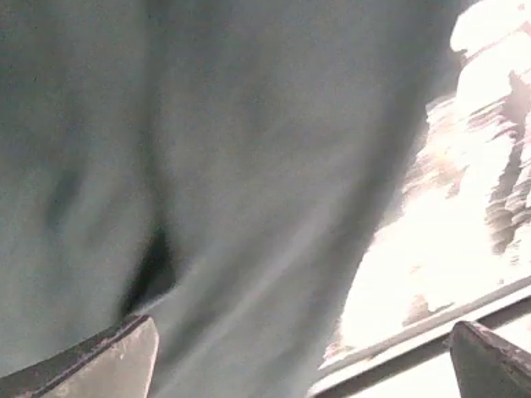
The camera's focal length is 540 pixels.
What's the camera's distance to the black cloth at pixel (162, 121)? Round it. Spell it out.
seventeen centimetres

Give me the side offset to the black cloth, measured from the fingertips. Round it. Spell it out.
left five centimetres

